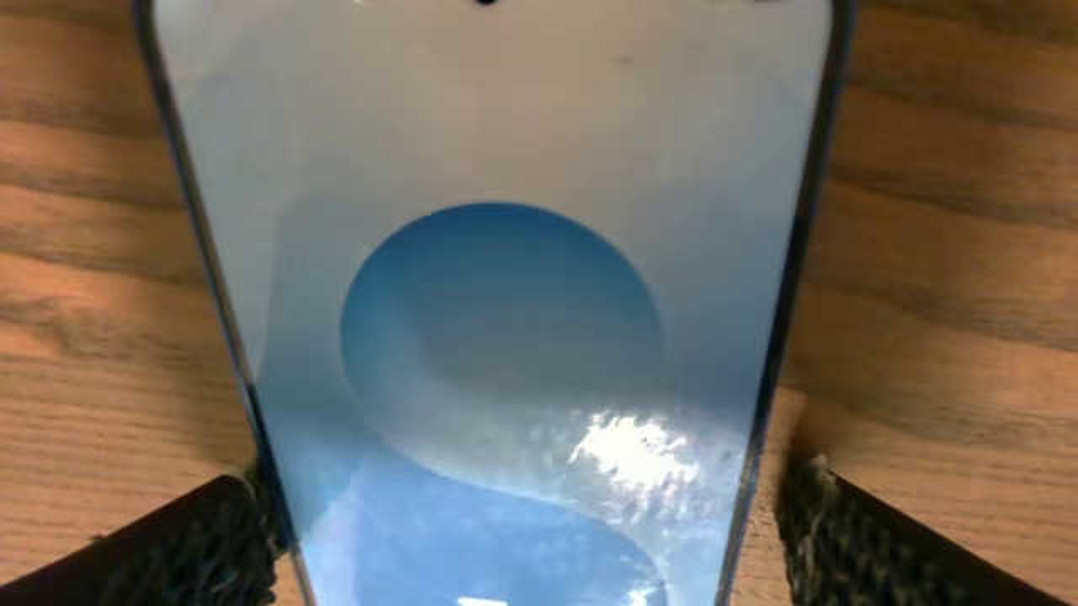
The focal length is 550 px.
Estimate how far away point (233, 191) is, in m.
0.073
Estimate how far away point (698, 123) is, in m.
0.067
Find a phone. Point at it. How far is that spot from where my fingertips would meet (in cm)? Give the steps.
Where the fingertips would meet: at (538, 497), depth: about 9.5 cm
Phone: at (502, 177), depth: about 7.0 cm
Forward = object depth - fingertip depth = 7.0 - 9.5 = -2.5 cm
Right of the fingertips: about -0.4 cm
Down from the fingertips: about -5.0 cm
Distance = sqrt(forward^2 + right^2 + down^2) = sqrt((-2.5)^2 + (-0.4)^2 + (-5.0)^2) = 5.6 cm
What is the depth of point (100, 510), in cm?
10.0
